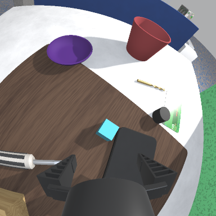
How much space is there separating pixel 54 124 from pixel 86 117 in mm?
48

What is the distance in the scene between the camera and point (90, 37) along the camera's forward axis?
0.228 metres

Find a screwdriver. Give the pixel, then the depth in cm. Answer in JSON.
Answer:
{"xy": [19, 160], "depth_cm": 10.0}

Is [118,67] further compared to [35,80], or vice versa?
[118,67]

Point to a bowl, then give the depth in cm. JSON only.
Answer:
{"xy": [69, 50], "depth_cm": 19.2}

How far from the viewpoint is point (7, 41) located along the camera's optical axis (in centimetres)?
16.6

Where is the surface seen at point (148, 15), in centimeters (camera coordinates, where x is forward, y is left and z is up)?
(35.7, -18.0, 40.5)

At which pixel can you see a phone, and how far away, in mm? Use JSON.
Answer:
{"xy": [128, 154], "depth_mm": 154}

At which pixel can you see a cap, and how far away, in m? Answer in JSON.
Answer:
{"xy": [161, 115], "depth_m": 0.175}

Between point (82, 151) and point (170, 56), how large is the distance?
358 millimetres

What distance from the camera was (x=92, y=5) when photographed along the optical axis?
362 mm

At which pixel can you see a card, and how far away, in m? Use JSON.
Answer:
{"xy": [174, 111], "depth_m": 0.220}

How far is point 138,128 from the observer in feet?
0.595

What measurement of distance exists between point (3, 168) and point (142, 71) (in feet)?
1.040

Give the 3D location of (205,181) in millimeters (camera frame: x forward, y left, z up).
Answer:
(283, -425, -315)

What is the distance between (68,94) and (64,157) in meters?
0.094

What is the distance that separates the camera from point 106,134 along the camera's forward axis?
14.3 cm

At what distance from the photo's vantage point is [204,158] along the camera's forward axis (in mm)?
345

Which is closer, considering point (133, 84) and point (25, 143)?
point (25, 143)

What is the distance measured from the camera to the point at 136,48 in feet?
0.688

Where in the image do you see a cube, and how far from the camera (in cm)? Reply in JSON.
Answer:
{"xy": [107, 130], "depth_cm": 14.5}

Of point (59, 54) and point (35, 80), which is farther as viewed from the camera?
point (59, 54)

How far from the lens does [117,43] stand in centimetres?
24.3
